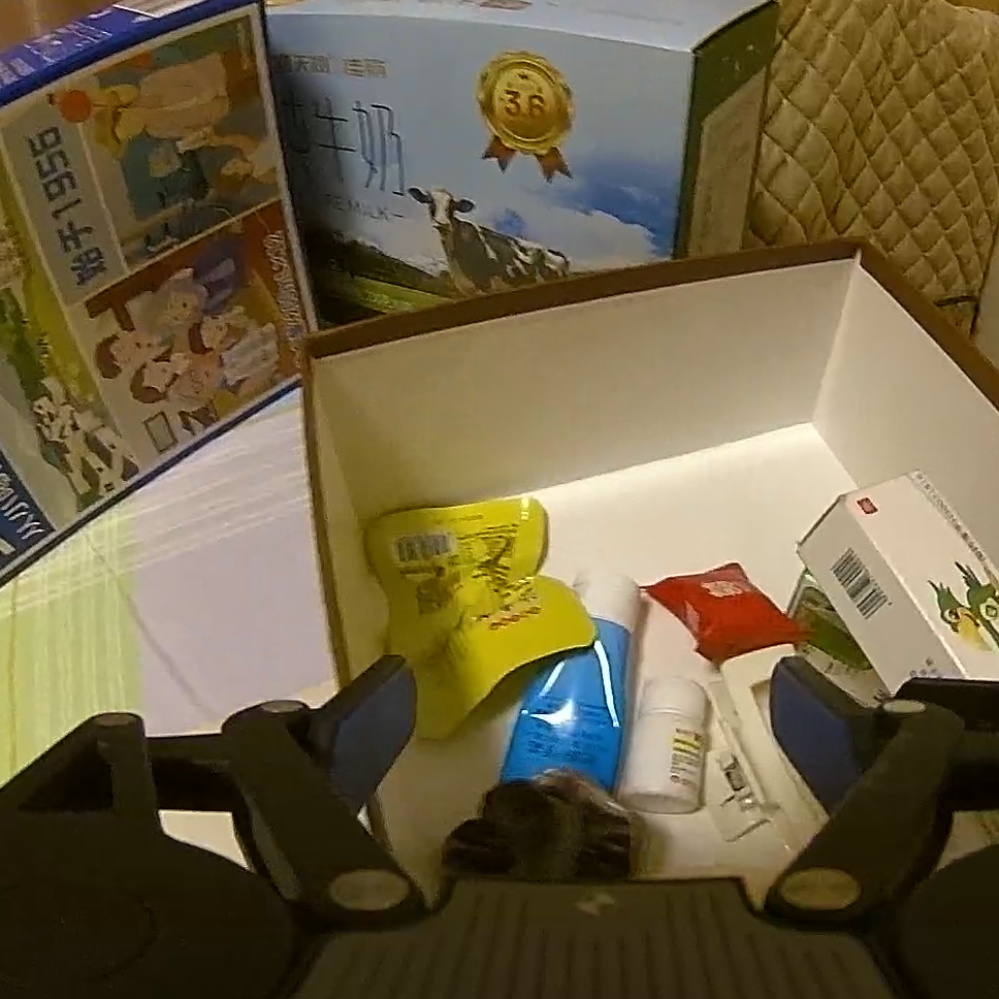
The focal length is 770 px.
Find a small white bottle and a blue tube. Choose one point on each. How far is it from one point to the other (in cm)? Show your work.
Small white bottle: at (671, 741), depth ≈ 26.4 cm
Blue tube: at (579, 706), depth ≈ 27.9 cm
Gap across the image ≈ 3.4 cm
Depth gap = 27.9 − 26.4 = 1.5 cm
Straight-line distance = √(gap across the image² + depth gap²) = √(3.4² + 1.5²) = 3.7 cm
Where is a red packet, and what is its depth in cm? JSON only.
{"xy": [717, 608], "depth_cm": 29.8}
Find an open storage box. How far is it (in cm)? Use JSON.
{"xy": [564, 406], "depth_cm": 33.3}
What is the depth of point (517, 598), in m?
0.301
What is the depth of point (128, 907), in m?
0.050
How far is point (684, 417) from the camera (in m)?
0.366
